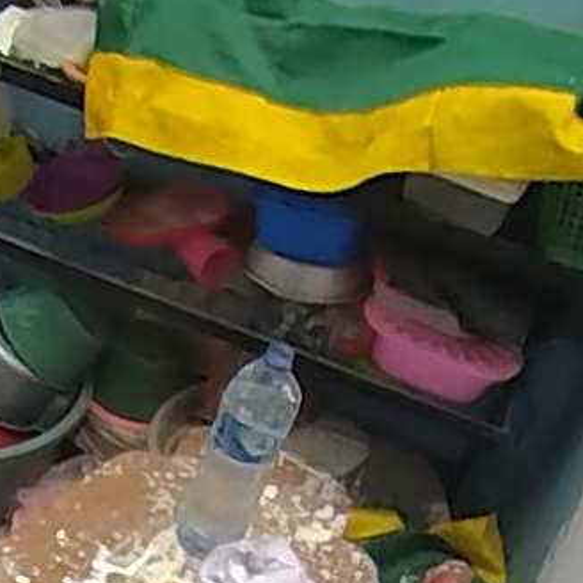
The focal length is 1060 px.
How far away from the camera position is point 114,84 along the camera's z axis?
1.411 m

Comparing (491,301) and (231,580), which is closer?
(231,580)

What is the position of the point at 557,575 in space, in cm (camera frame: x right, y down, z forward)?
(37.7, 40.3, 150.4)

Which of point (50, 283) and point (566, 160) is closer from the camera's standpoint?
point (566, 160)

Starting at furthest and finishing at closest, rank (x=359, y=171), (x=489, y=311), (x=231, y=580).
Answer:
(x=489, y=311), (x=359, y=171), (x=231, y=580)

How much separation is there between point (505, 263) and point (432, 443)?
1.374 feet

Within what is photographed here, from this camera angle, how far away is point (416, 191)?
4.805 ft

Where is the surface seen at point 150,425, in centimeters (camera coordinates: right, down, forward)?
(-24.8, 23.6, 184.0)

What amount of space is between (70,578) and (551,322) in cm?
81.4

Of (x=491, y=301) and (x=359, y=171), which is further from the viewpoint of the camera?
(x=491, y=301)

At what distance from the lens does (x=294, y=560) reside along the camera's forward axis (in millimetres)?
1358

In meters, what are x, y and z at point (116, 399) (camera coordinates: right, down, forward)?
(-0.308, 0.189, 1.842)

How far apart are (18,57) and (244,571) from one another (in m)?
0.766

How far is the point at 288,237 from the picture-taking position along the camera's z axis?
5.715ft

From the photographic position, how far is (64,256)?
1.700 metres

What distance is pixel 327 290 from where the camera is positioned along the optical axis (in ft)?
5.366

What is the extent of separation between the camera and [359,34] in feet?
4.778

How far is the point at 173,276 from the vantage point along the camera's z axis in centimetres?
170.8

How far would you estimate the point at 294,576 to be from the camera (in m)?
1.324

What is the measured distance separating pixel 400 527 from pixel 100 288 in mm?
646

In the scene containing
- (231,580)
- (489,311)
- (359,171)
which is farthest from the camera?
(489,311)

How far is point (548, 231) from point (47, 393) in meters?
0.815

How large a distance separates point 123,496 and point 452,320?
552 mm
